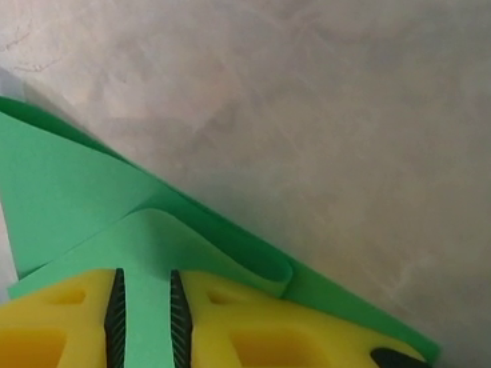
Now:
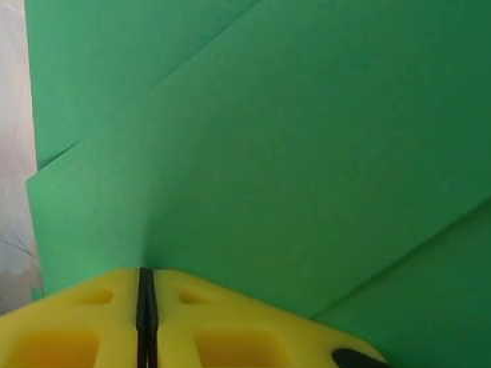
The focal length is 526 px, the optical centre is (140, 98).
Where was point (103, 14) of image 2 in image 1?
[35, 184]
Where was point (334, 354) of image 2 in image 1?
on the gripper
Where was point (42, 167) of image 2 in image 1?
[16, 268]
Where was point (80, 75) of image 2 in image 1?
[29, 216]
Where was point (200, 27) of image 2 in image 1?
[86, 204]
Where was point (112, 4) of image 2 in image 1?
[39, 180]
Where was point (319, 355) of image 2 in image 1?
on the gripper
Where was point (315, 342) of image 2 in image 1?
on the gripper
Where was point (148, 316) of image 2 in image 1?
on the gripper
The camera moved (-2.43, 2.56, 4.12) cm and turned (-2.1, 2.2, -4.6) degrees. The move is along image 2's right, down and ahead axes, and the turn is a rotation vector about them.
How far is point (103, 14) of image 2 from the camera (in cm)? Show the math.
Match in image 1: (35, 184)
Lens distortion: small
With the camera's turn undone = (35, 184) rotated by (2.1, -2.2, 4.6) degrees = (9, 155)
Parallax in y = 155 - 14 = 141 px
Pixels from centre = 155 - 98 = 57 px
Depth = (focal length · move down - pixels from centre · move ahead) / parallax = (526 · 2.56 - 57 · 4.12) / 141 = (1346.56 - 234.84) / 141 = 1111.72 / 141 = 7.9 cm
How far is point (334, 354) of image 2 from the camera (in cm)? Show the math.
Match in image 1: it moves with the camera, so can't triangulate
Depth ≈ 6.1 cm
